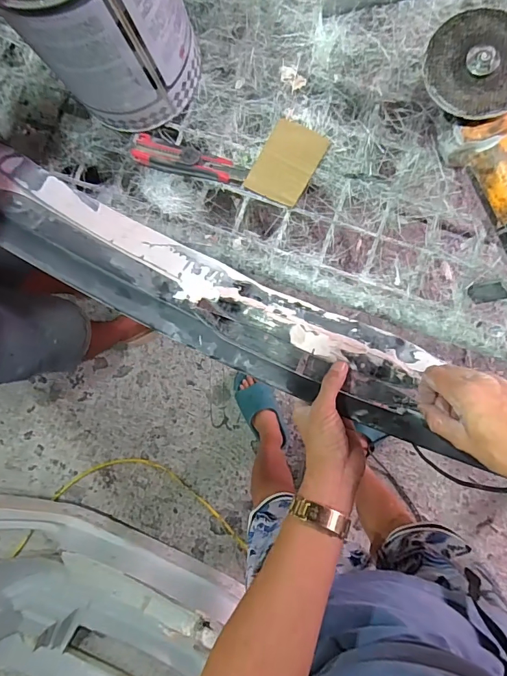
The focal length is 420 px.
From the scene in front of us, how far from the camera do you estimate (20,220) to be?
49.5 centimetres

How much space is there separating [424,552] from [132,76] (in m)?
0.739

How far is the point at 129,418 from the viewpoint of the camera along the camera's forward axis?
4.364 feet

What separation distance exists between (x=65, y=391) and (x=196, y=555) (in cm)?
66.4

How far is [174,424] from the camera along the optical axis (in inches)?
51.84

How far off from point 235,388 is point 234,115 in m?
0.869

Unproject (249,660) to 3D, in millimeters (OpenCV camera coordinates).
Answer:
(-3, 252, 329)

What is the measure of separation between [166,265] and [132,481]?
105.3cm

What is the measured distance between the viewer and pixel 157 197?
529mm

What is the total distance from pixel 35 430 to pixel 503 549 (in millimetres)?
1478

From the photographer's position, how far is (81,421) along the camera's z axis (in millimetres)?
1349

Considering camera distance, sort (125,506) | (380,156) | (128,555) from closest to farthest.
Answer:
1. (380,156)
2. (128,555)
3. (125,506)

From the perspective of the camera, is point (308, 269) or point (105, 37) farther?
point (308, 269)

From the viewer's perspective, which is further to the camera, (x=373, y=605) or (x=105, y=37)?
(x=373, y=605)

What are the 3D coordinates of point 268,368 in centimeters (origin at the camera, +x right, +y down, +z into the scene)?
(1.7, 3.4, 47.3)

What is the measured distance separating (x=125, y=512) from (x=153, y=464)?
0.184 m

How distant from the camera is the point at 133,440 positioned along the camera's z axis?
1339 mm

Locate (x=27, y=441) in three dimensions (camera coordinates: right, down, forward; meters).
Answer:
(-0.733, 0.336, 1.369)

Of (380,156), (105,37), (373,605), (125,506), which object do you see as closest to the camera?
(105,37)

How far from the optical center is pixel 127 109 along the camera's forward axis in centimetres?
48.4

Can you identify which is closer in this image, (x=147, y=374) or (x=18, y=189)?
(x=18, y=189)

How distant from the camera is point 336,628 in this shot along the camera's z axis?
44.4 cm

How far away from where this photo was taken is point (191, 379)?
1.306m
